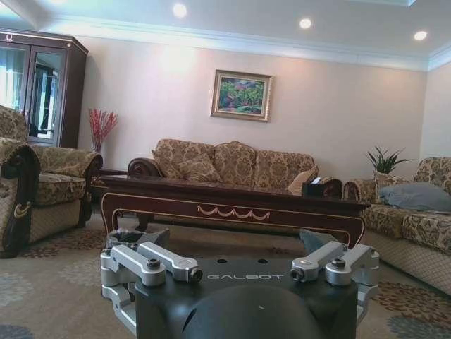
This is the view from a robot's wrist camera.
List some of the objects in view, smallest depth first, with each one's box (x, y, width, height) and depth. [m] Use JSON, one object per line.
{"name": "floral patterned rug", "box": [0, 215, 451, 124], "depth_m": 1.247}
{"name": "beige patterned cushion", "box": [402, 213, 49, 41], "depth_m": 1.647}
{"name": "floral patterned sofa", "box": [0, 106, 102, 152], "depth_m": 1.745}
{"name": "beige patterned cushion", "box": [35, 173, 51, 33], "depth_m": 1.797}
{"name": "floral patterned sofa", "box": [343, 157, 108, 138], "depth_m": 1.808}
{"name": "beige patterned cushion", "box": [362, 204, 50, 34], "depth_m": 2.054}
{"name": "blue pillow", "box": [378, 182, 73, 31], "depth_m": 2.158}
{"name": "beige patterned cushion", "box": [32, 145, 68, 33], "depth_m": 2.310}
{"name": "beige patterned cushion", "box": [414, 157, 37, 37], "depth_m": 2.475}
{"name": "beige patterned cushion", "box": [374, 172, 38, 31], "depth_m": 2.525}
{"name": "beige patterned cushion", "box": [287, 165, 32, 31], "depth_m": 3.136}
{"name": "beige patterned cushion", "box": [178, 154, 43, 28], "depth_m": 3.274}
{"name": "dark wooden cabinet", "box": [0, 28, 88, 120], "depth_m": 3.453}
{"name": "beige patterned cushion", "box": [254, 150, 61, 39], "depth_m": 3.478}
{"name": "beige patterned cushion", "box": [154, 139, 60, 25], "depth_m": 3.491}
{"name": "beige patterned cushion", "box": [214, 141, 42, 45], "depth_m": 3.511}
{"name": "green potted plant", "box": [367, 146, 46, 28], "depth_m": 3.603}
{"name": "framed painting", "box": [211, 70, 62, 51], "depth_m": 3.818}

